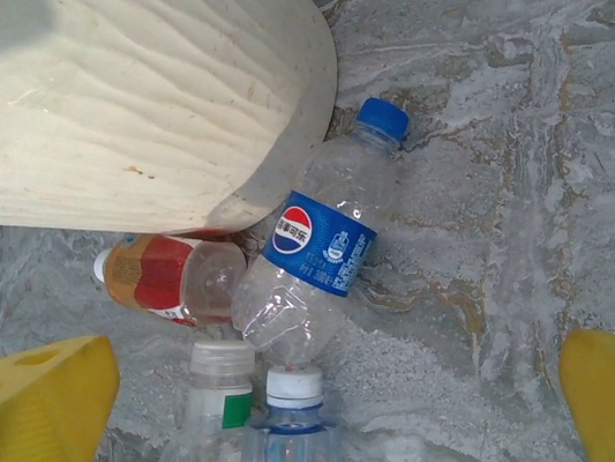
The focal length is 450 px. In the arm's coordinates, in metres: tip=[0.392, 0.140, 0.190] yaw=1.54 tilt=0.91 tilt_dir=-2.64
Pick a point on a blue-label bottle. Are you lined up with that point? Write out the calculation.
Blue-label bottle: pixel (322, 254)
Where the gripper would land if it went straight down: (523, 335)
Error right in the image ≈ -0.084 m
Error up in the image ≈ 0.042 m
Image right, in the arm's axes = (cos(yaw), sin(yaw)) = (cos(1.54), sin(1.54)) = (0.031, 1.000)
Image up, in the arm's axes = (-sin(yaw), cos(yaw)) = (-1.000, 0.031)
Move = error right × image right + error up × image up = -0.084 × (0.031, 1.000) + 0.042 × (-1.000, 0.031) = (-0.045, -0.083) m
Goal = tip + move = (0.392, 0.140) + (-0.045, -0.083) = (0.347, 0.057) m
Distance to move = √((-0.045)² + (-0.083)²) = 0.094 m
Lined up (within 0.02 m)? 0.094 ≥ 0.02, so no
